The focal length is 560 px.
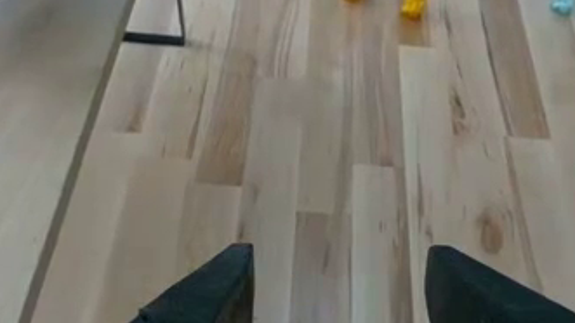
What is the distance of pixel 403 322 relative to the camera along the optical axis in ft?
1.31

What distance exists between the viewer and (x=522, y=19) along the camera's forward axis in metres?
0.58

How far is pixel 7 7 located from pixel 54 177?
130 mm

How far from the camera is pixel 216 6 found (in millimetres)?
570

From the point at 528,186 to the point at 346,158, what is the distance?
15.5 centimetres

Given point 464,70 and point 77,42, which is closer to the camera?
point 77,42

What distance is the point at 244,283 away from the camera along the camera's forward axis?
0.292 feet

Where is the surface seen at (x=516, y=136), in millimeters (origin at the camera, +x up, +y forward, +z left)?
(22, 495, -204)

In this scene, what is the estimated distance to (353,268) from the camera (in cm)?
41.9

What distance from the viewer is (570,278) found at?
0.42 m

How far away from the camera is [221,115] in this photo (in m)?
0.49

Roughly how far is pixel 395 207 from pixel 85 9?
0.874ft

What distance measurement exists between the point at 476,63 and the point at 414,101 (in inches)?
3.33

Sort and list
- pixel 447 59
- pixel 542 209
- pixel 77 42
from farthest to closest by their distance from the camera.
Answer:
pixel 447 59
pixel 542 209
pixel 77 42

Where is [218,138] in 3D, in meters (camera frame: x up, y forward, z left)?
(0.020, 0.480, 0.059)

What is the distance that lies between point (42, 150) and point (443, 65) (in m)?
0.38

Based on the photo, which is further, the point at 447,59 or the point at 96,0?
the point at 447,59

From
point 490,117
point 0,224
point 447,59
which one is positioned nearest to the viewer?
point 0,224

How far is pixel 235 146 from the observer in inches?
18.71

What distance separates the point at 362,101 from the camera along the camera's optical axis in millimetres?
509

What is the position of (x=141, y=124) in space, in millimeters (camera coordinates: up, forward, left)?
(32, 485, 125)

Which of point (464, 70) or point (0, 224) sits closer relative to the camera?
point (0, 224)

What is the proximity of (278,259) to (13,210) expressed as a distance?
7.91 inches
